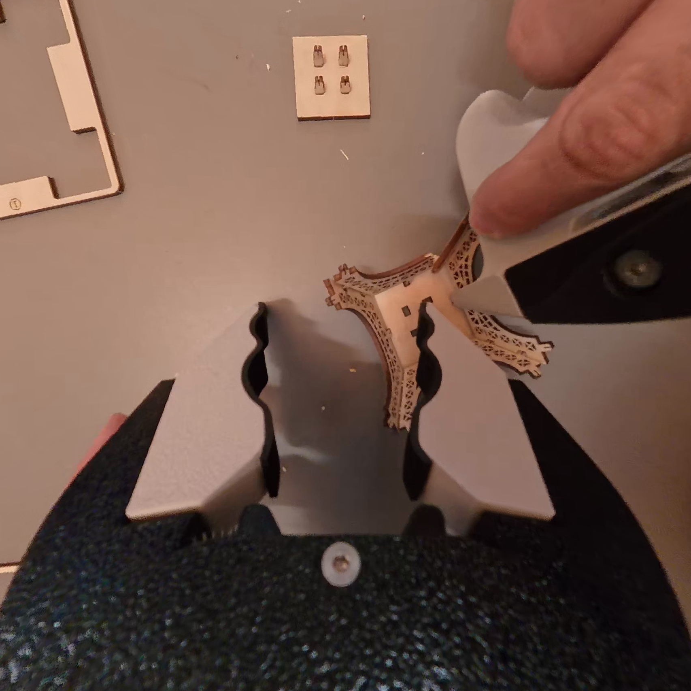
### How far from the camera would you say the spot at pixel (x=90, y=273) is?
14.6 centimetres.

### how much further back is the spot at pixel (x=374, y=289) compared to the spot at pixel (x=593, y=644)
9.9 centimetres.

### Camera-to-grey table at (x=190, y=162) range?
14.3 centimetres.

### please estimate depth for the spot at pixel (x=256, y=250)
14.8 centimetres.

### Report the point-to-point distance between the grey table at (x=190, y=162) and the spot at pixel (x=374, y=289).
9.9 centimetres.

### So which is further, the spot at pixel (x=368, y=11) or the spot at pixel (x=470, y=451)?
The spot at pixel (x=368, y=11).

